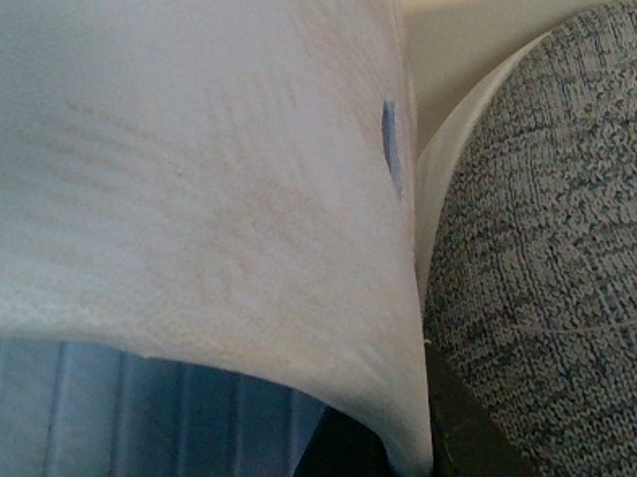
Which one is less deep in the scene, the grey knit sneaker near (603, 243) or the point at (393, 379)?
the point at (393, 379)
what depth is the point at (290, 202) at
6.8cm
I want to know how far the point at (611, 186) is from the camera.
10.8cm
How far is the point at (413, 343) from me, looking through this camera?
8.1cm
Distance from the point at (413, 343) to the grey knit sneaker near (603, 243)?
4.2cm
What distance is the point at (134, 411) from the camera at?
11.0cm
The point at (406, 417) and the point at (544, 62): which one is nearer to the camera?
the point at (406, 417)
